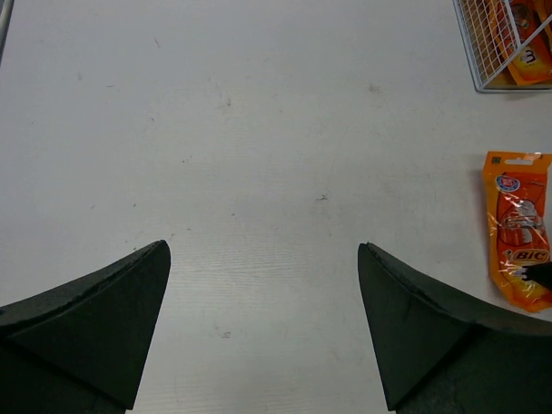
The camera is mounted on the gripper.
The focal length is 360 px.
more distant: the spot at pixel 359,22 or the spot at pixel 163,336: The spot at pixel 359,22.
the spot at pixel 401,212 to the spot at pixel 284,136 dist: 6.6 in.
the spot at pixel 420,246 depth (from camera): 16.2 in.
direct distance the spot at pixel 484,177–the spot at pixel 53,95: 20.9 in.
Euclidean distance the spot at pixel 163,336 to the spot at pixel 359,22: 18.9 in.
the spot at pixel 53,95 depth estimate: 17.2 in.
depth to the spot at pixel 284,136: 17.4 in.
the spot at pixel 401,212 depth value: 16.7 in.
